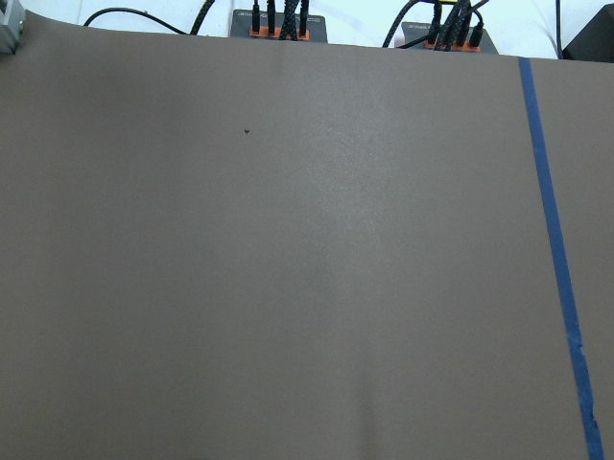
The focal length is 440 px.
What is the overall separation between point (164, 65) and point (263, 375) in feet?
0.736

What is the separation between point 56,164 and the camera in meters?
0.285

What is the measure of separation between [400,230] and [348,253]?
0.131 feet

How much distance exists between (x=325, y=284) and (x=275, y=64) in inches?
6.61

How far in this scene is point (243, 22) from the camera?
16.80 inches

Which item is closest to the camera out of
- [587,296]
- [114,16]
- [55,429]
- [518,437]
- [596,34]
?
[55,429]

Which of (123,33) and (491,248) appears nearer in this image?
(491,248)

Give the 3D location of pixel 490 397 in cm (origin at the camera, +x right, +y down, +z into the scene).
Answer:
(11.1, 10.3, 26.9)

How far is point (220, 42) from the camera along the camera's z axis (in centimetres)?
33.0

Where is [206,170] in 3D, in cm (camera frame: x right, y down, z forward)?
(-6.8, -3.9, 29.6)

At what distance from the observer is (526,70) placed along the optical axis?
0.355 metres

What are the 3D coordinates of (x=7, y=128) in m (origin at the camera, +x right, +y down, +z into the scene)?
(-0.196, -0.065, 0.288)

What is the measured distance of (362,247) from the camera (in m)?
0.291

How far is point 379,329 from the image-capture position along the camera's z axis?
0.275 m

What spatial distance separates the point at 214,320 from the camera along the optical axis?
10.41 inches

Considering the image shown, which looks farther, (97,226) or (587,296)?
(587,296)

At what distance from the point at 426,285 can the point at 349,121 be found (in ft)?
0.420

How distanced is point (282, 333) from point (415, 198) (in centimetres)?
12.9

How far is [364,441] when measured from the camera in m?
0.253

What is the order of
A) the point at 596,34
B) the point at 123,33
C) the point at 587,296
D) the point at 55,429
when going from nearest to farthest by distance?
1. the point at 55,429
2. the point at 587,296
3. the point at 123,33
4. the point at 596,34

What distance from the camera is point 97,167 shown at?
0.287m

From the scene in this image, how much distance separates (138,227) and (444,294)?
0.199m

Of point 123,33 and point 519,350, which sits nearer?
point 519,350
